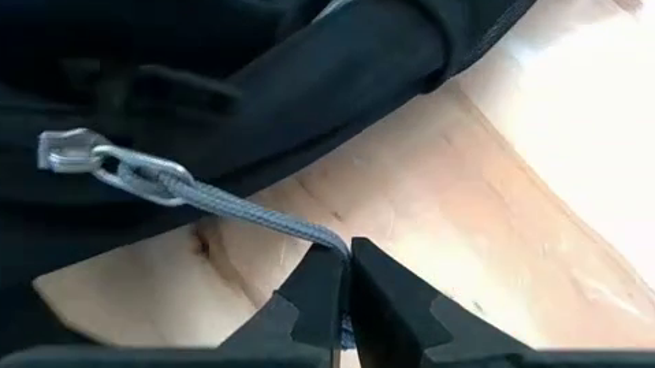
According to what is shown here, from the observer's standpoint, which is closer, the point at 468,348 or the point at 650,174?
the point at 468,348

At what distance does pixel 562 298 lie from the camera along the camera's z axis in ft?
0.509

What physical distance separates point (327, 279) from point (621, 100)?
17.7cm

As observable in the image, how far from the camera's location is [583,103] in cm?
19.0

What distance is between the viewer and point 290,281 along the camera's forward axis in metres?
0.079

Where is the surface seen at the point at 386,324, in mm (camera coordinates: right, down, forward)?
(10, 23, 73)

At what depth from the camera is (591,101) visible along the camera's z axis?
0.626 ft

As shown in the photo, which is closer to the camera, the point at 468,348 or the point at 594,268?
the point at 468,348

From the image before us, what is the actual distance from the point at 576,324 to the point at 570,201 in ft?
0.149

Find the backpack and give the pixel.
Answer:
[75,19]

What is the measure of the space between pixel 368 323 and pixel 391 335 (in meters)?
0.014

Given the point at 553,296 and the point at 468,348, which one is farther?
the point at 553,296

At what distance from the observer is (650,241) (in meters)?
0.169

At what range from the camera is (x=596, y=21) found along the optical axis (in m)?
0.210

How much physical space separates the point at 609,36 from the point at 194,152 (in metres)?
0.194

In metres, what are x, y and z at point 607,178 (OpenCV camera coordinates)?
(0.109, -0.002, 0.177)

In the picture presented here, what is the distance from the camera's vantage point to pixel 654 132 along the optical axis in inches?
7.42

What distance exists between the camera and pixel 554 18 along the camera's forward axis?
0.207m
